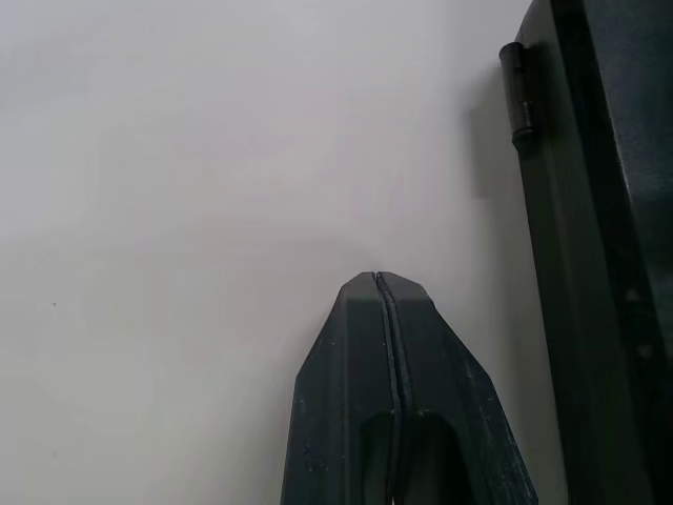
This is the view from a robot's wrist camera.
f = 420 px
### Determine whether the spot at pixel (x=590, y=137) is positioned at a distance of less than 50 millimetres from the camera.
Nope

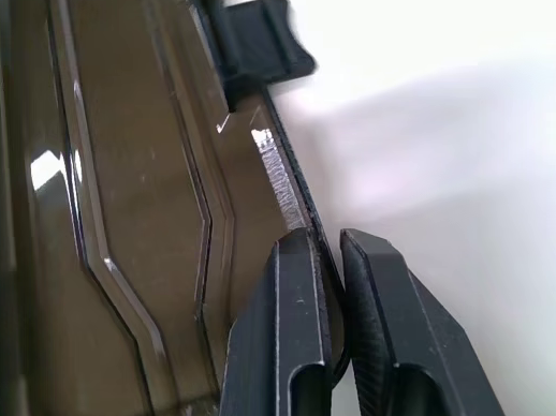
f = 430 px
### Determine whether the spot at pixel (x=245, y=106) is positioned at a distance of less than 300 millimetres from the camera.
Yep

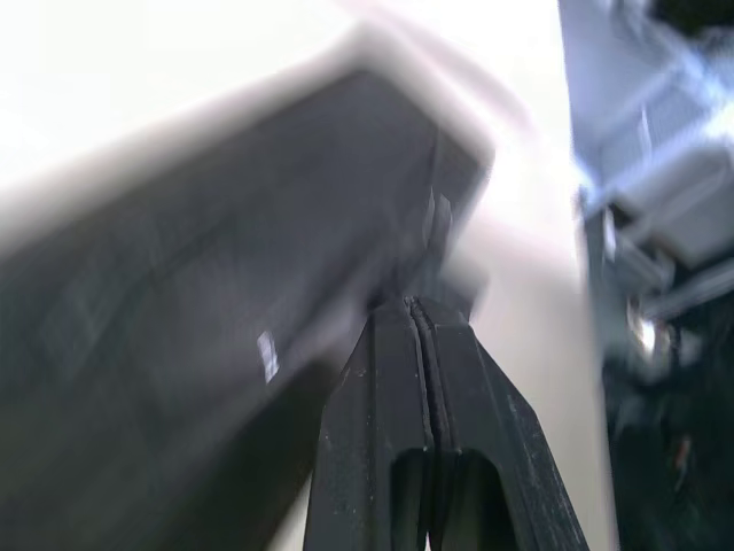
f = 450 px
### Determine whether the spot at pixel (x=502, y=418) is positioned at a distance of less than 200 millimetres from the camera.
Yep

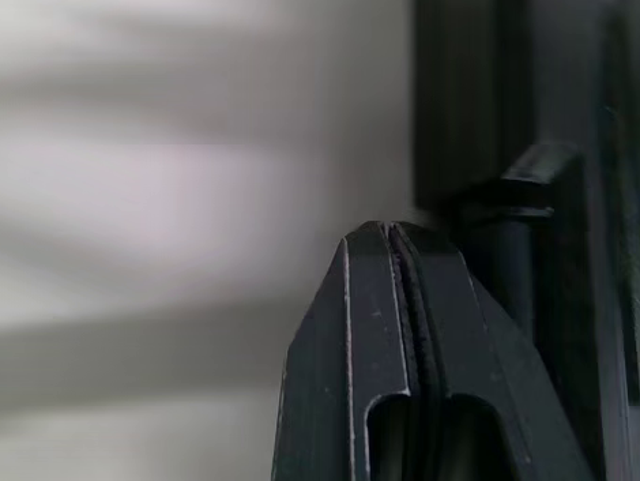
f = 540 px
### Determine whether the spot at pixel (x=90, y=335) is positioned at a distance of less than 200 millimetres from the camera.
Yep

